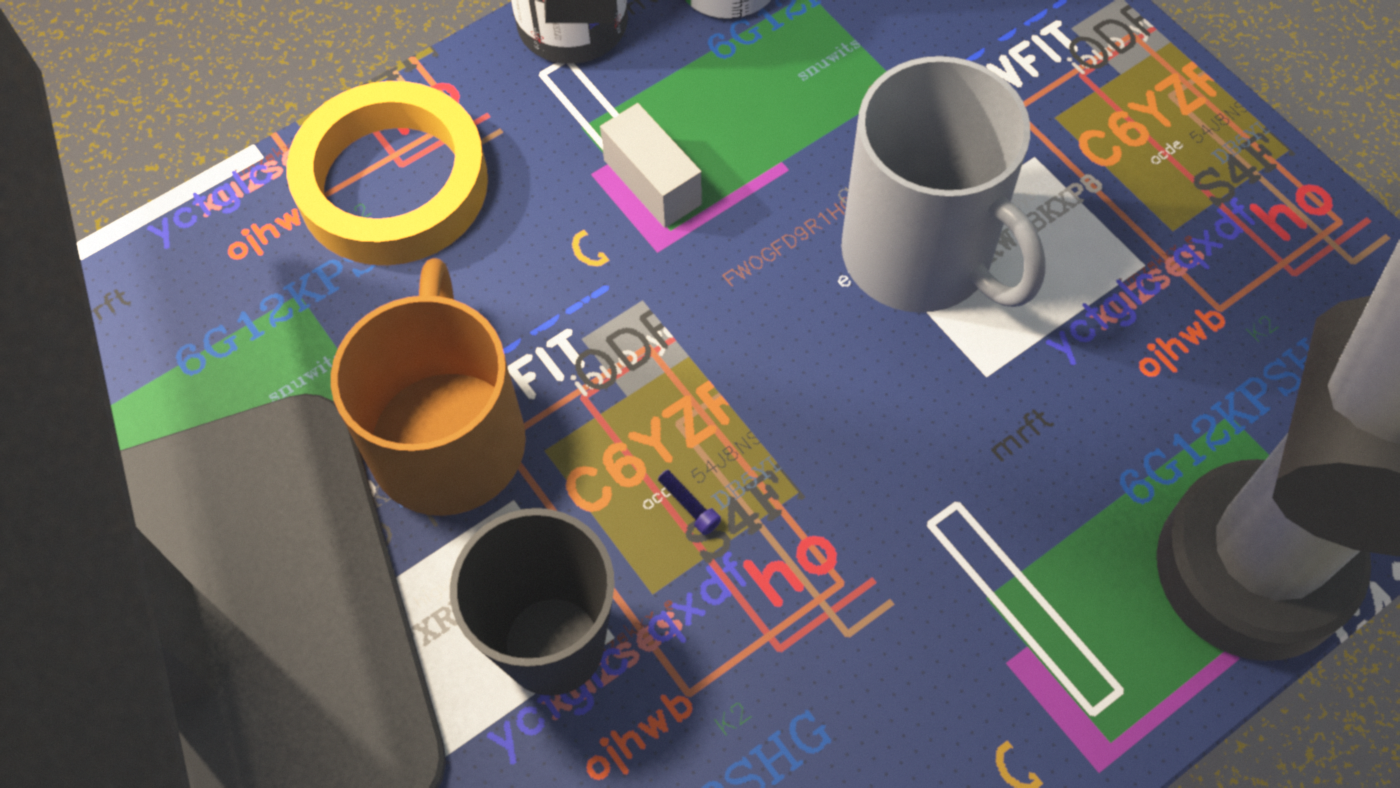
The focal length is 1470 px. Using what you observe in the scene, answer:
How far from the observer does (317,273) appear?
0.783m

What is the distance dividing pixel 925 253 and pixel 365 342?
0.271 m

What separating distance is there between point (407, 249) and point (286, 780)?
277 mm

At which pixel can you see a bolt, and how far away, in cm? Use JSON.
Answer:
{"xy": [690, 503], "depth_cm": 71.1}

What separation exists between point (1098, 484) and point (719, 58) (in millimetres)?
323

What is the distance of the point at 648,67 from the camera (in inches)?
33.11

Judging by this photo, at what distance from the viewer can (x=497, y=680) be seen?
683mm

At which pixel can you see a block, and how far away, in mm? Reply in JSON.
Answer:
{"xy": [651, 165], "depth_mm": 773}

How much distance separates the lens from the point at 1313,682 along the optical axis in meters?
1.290

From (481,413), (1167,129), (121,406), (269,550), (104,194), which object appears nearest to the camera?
(481,413)

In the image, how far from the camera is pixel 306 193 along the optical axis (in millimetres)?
777

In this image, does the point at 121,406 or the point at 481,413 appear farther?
the point at 121,406

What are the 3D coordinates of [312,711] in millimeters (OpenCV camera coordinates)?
(-176, 144, 668)

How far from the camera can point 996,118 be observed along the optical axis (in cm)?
71.9

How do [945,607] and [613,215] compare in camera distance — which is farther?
[613,215]

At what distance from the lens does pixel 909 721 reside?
0.672 m

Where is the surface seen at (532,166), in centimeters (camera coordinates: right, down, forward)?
(-9.2, -12.5, 81.2)

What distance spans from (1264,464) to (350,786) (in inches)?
16.57

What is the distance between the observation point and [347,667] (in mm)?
677
